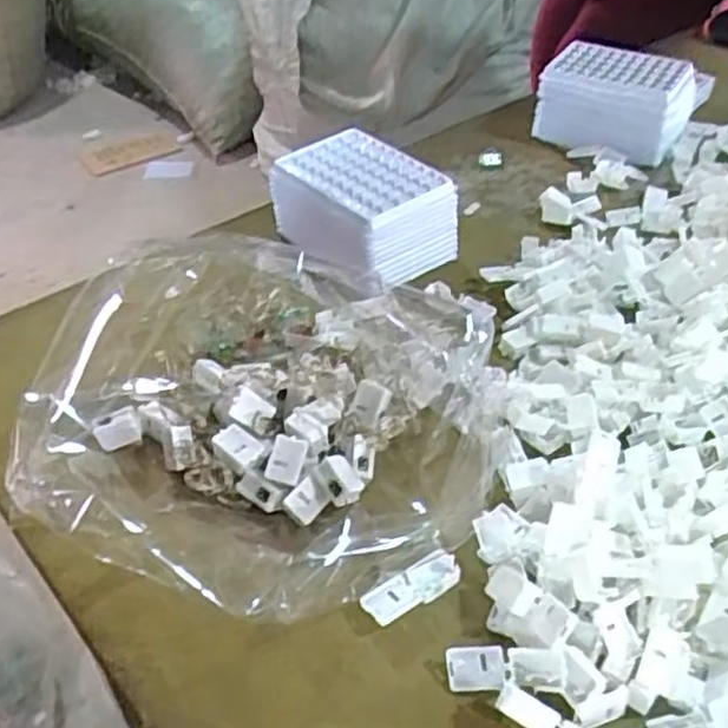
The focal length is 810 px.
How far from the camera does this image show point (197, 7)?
1.900 meters

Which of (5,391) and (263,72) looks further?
(263,72)

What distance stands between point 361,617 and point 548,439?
163mm

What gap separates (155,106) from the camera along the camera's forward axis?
2046mm

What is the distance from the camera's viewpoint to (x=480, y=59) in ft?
6.035

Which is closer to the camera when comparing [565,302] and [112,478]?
[112,478]

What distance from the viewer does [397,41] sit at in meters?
1.749

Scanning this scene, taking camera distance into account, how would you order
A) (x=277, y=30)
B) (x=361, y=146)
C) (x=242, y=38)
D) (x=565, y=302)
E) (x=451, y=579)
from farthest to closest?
(x=242, y=38) → (x=277, y=30) → (x=361, y=146) → (x=565, y=302) → (x=451, y=579)

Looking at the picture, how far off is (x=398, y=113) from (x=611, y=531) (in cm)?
156.8

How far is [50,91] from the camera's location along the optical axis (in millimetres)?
2121

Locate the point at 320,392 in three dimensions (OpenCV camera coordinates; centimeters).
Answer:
(-2.7, 1.7, 49.6)

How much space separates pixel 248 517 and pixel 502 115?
534 mm

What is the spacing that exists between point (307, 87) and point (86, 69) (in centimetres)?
77.0

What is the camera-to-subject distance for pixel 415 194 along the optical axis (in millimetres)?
595

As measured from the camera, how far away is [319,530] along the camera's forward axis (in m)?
0.445

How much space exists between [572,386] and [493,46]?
4.989 ft

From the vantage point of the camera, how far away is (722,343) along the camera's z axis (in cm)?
51.9

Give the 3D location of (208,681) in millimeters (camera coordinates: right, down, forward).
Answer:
(-74, 151, 387)

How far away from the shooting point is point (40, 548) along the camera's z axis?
442mm

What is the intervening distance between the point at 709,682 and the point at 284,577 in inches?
8.17

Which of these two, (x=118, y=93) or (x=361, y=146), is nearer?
(x=361, y=146)

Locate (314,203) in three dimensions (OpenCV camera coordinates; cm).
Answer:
(-3.7, -12.0, 60.7)

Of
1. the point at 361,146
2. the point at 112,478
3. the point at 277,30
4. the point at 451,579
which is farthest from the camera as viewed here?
the point at 277,30
